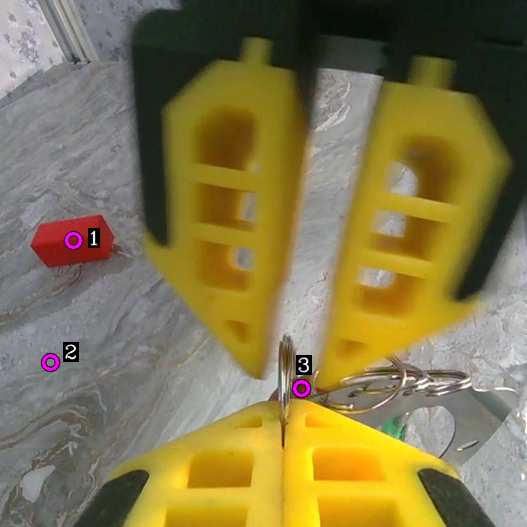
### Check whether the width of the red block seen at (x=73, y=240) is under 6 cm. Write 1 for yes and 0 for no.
1

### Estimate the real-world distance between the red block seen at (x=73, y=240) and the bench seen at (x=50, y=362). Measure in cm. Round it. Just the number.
11

